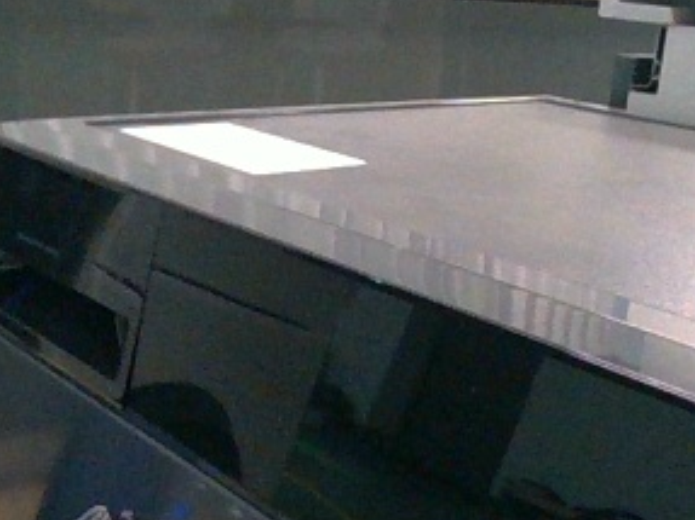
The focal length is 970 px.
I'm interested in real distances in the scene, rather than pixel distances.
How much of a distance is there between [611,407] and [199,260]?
0.19 metres

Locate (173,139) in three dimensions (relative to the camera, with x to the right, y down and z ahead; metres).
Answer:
(-0.096, -0.067, 0.548)

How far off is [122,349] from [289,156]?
0.16m

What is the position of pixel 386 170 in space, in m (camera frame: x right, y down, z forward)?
(0.021, -0.047, 0.511)

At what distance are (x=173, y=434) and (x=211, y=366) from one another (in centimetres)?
3.9

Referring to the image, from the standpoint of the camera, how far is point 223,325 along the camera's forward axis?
37.2cm

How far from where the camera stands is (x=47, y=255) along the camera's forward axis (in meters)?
0.46

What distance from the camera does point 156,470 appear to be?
0.41m

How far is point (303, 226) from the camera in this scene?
0.38 m

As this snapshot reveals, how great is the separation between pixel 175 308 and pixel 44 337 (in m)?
0.10

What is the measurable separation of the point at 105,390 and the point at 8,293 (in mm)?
96

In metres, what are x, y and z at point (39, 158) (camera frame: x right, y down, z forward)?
(-0.147, -0.048, 0.476)

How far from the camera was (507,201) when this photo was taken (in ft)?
1.51

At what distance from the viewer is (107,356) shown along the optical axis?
1.405ft

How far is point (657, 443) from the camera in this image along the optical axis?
23.5 cm

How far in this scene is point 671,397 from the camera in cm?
23.5

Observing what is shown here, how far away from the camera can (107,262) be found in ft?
1.41
